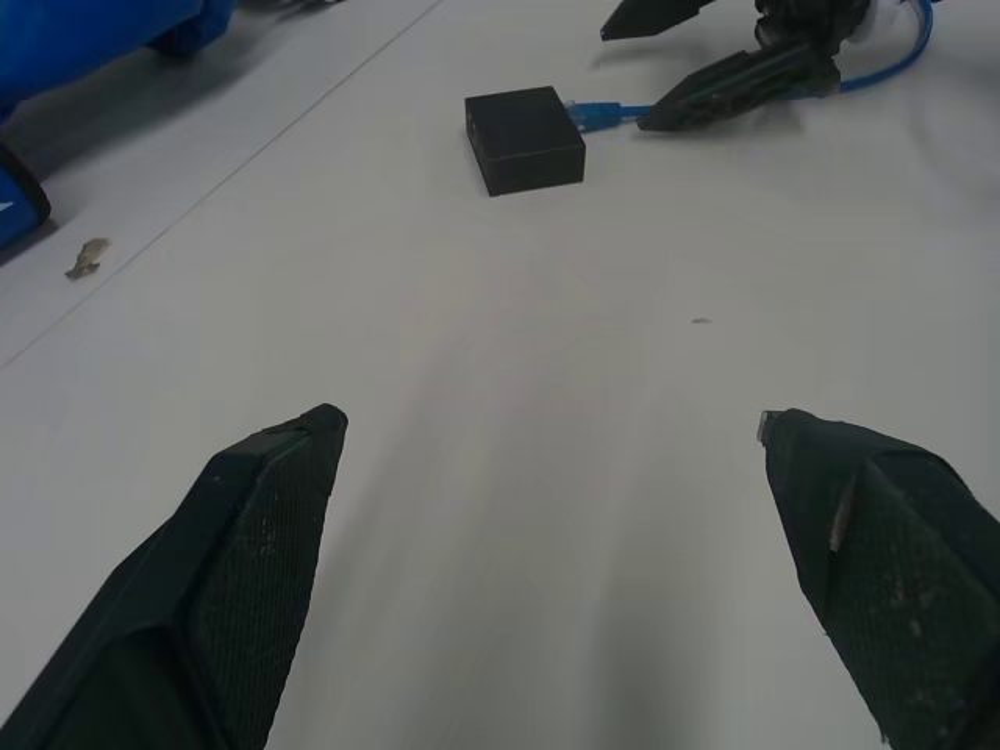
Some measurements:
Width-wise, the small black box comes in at 4.4 cm.
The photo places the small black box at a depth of 26.1 cm.
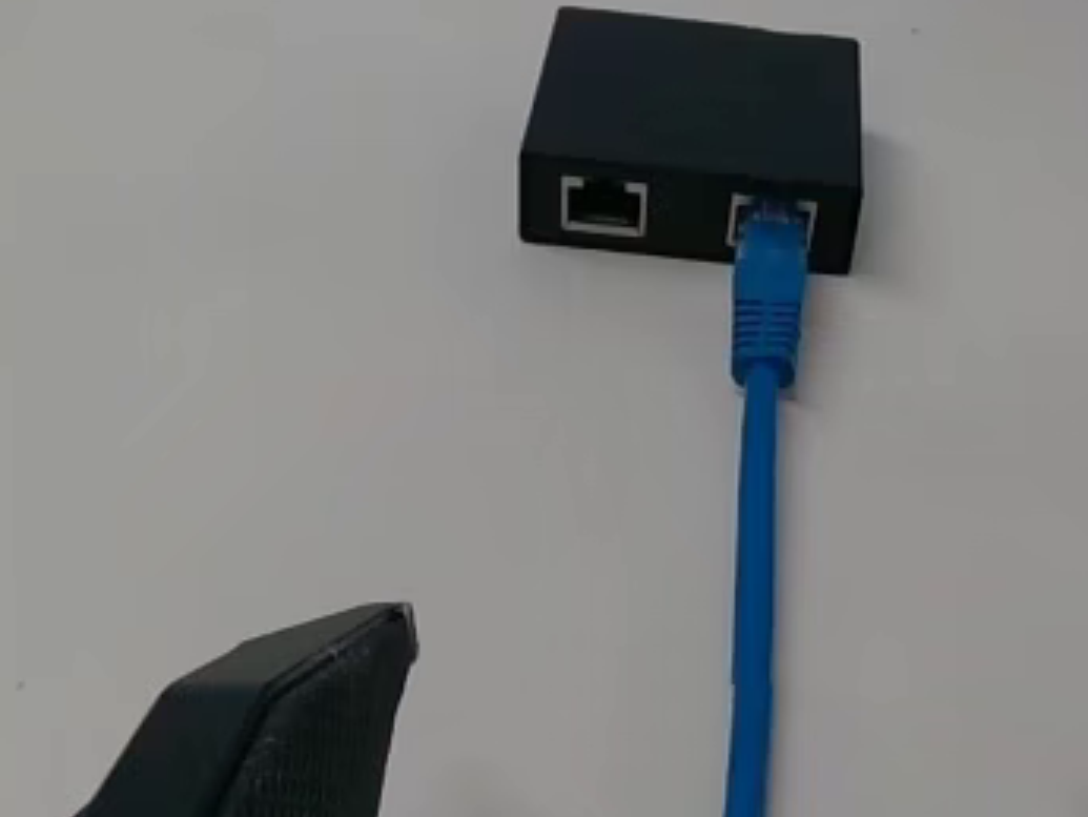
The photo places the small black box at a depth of 20.0 cm.
